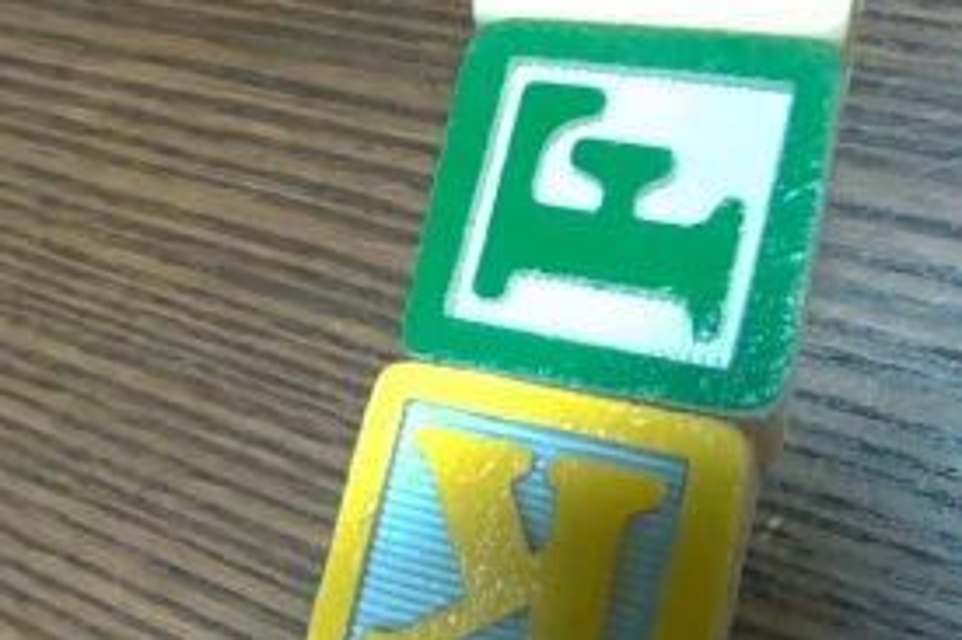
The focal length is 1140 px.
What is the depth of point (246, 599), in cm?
12.5
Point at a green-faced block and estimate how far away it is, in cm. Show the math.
Location: (627, 201)
Endpoints: (443, 170), (812, 235)
Size in the image = √((812 - 443)² + (235 - 170)²) = 375 px
Physical size ≈ 2.9 cm
Depth = focal length · physical size / size in the image = 1140 · 2.9 / 375 = 8.8 cm
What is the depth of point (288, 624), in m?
0.123
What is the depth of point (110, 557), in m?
0.133
